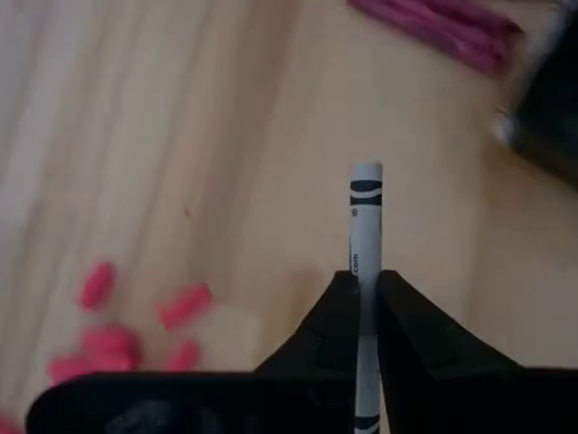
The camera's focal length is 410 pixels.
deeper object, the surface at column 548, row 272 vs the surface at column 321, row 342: the surface at column 548, row 272
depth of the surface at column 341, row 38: 21.6cm
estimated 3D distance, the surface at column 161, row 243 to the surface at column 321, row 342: 16.2cm
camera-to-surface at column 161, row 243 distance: 21.3cm
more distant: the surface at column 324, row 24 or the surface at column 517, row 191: the surface at column 324, row 24
